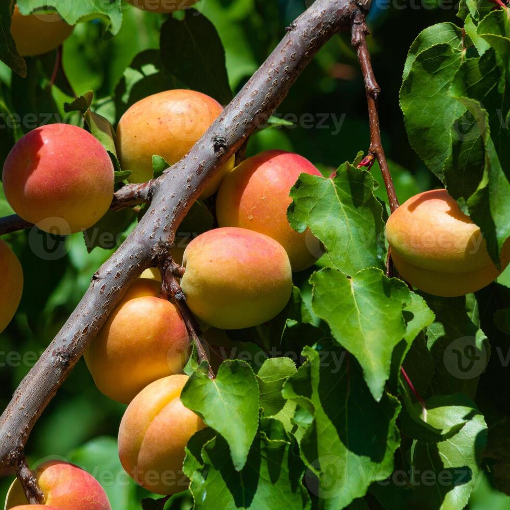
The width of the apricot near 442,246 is 4.6 centimetres.
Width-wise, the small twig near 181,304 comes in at 0.4 centimetres.
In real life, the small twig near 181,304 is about 5.5 centimetres long.
